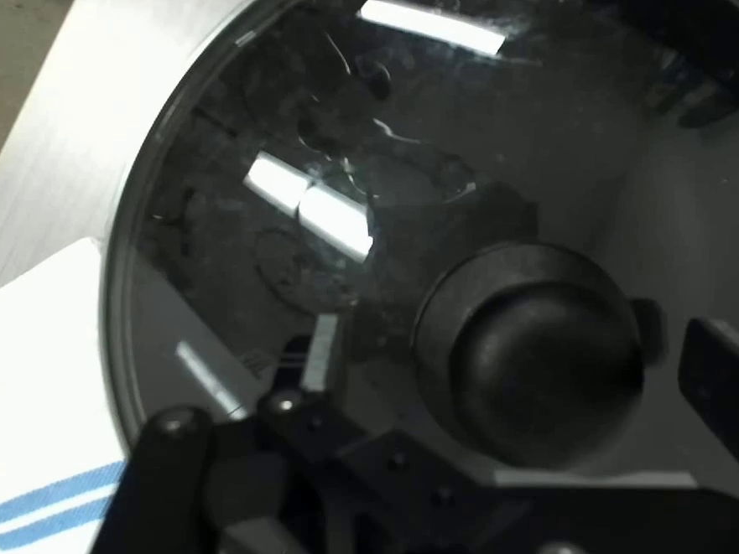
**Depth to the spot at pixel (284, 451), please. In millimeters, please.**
108 mm

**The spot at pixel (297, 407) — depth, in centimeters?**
11.4 cm

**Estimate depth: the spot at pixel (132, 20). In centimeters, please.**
28.5 cm

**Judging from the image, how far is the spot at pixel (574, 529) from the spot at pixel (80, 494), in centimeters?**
28.3 cm

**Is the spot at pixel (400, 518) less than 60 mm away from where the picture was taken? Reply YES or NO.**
NO

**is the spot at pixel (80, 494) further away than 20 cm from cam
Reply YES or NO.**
YES

